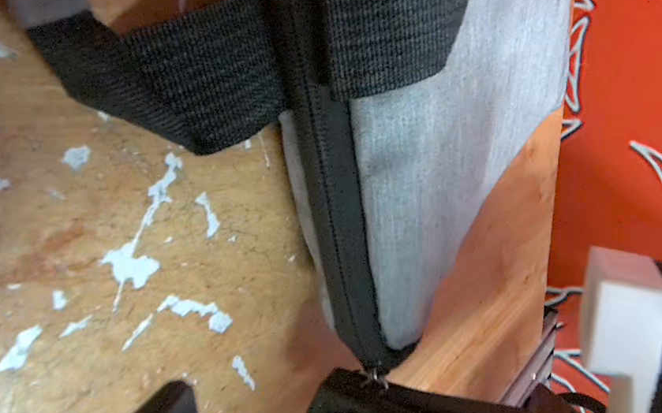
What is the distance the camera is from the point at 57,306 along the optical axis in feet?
0.500

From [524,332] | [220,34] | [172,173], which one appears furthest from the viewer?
[524,332]

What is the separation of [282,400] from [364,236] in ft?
0.266

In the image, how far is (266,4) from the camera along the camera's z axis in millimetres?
153

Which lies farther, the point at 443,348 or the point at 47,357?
the point at 443,348

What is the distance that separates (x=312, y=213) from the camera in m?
0.196

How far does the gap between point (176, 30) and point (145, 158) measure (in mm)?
39

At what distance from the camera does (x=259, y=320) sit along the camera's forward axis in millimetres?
215

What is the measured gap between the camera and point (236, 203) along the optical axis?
0.630 ft

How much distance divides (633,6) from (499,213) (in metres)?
0.325

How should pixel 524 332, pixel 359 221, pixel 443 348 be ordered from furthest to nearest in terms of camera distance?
1. pixel 524 332
2. pixel 443 348
3. pixel 359 221

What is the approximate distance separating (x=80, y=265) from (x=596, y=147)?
586 millimetres

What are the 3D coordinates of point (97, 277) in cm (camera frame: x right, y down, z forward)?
(-6.0, 1.6, 15.9)

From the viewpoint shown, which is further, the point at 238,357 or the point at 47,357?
the point at 238,357

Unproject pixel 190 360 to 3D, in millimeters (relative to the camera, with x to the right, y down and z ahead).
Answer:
(-43, 44, 192)

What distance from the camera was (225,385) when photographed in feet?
0.683

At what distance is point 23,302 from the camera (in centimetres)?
14.6

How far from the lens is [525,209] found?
0.471 meters

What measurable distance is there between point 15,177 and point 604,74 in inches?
23.76

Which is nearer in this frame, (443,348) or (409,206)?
(409,206)

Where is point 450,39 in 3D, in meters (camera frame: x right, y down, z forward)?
(0.040, -0.052, 0.166)

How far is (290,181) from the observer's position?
21.0 cm

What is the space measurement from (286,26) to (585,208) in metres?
0.563
